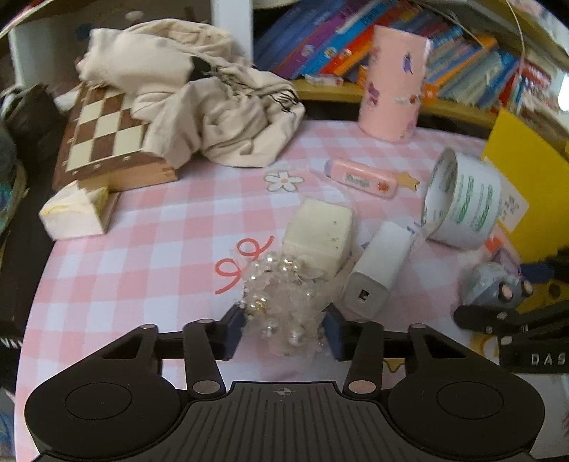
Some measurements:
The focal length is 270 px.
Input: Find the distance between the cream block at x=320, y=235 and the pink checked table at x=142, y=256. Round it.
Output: 0.15 m
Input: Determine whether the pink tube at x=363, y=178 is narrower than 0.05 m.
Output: Yes
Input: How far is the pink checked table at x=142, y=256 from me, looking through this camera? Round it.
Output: 0.20 m
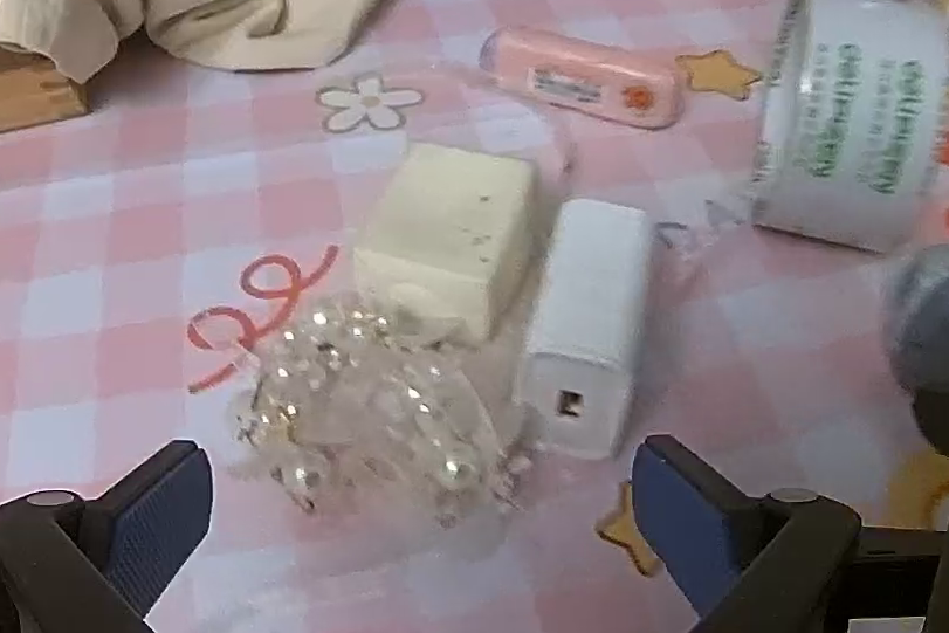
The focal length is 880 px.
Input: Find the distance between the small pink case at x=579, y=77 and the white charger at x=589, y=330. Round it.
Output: 0.14 m
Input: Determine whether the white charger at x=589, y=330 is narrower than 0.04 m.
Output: Yes
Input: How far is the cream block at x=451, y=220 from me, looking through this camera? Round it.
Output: 0.25 m
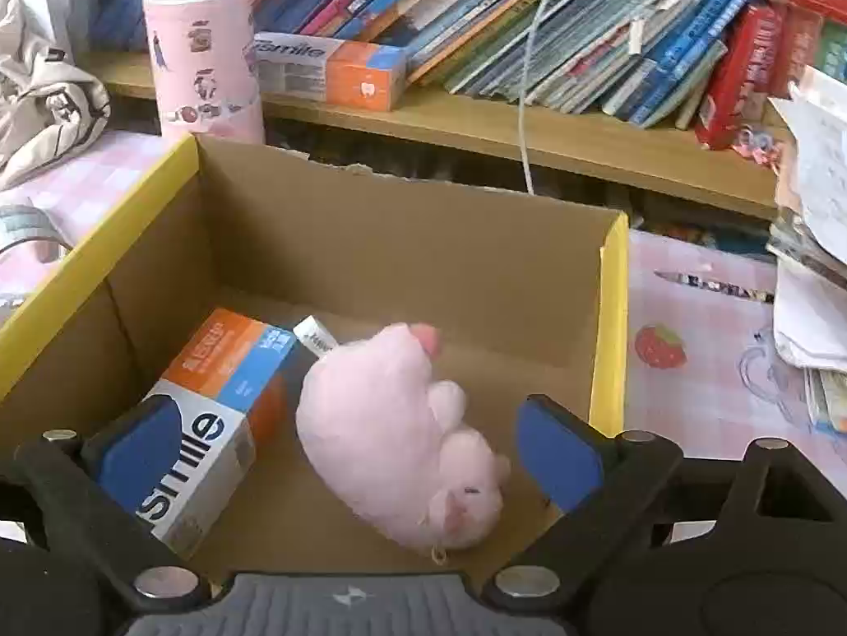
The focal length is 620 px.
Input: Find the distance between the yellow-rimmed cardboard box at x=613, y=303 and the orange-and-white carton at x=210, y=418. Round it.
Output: 0.19 m
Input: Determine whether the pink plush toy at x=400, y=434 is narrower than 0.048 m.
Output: No
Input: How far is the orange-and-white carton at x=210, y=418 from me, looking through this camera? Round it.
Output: 0.29 m
